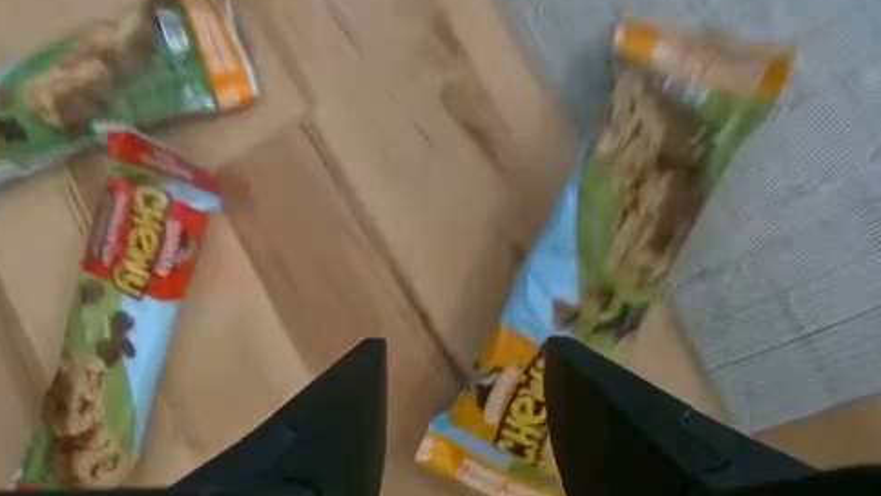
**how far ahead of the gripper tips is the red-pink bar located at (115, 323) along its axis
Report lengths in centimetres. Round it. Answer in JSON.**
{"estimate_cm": 6}

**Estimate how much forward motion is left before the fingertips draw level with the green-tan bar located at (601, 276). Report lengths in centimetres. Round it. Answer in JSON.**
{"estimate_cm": 4}

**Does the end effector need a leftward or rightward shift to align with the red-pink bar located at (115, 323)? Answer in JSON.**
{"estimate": "left"}

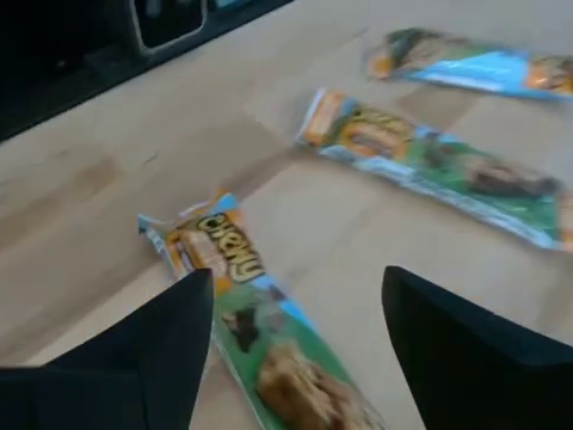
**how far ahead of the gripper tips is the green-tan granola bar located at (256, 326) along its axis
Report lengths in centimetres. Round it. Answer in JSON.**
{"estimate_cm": 1}

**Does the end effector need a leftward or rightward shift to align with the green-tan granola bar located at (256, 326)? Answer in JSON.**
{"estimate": "left"}

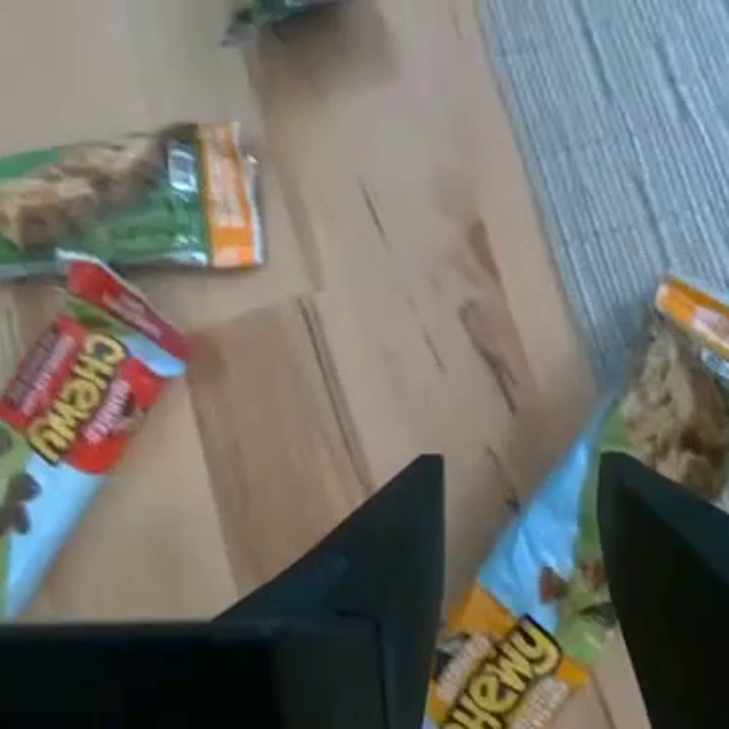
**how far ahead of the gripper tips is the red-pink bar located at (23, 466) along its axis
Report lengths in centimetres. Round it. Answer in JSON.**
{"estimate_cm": 4}

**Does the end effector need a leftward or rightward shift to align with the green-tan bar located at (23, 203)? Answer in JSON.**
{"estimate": "left"}

